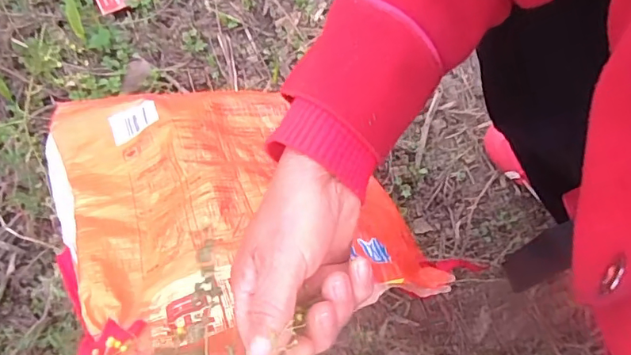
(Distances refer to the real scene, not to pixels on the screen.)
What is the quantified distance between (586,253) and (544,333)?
0.414 meters

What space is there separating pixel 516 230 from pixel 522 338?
0.145 metres

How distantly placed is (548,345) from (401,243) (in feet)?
1.026

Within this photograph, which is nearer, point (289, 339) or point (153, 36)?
point (289, 339)

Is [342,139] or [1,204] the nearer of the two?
[342,139]

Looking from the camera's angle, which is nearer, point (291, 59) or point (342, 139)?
point (342, 139)

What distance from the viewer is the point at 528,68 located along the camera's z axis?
436 mm

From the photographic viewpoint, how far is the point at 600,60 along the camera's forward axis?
435mm

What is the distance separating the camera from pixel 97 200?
490 millimetres

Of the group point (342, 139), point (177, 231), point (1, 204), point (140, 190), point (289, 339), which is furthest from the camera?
point (1, 204)

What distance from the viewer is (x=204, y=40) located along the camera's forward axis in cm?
76.4

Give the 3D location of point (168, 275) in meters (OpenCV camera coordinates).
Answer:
(-0.122, 0.081, 0.408)

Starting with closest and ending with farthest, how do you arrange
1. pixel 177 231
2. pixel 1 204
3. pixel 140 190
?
1. pixel 177 231
2. pixel 140 190
3. pixel 1 204

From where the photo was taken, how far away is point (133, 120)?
56.4 centimetres

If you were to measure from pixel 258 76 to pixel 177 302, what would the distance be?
1.494ft

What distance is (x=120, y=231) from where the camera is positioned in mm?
456

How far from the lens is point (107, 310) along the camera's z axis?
382mm

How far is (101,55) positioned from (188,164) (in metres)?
0.343

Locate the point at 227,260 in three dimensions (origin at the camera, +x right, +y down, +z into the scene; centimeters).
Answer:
(-7.5, 6.9, 41.7)

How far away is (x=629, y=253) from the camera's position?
0.877ft

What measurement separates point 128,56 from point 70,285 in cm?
37.3

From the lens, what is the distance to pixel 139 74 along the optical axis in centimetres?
72.9

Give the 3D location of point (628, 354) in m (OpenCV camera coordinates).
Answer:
(0.150, 0.086, 0.259)
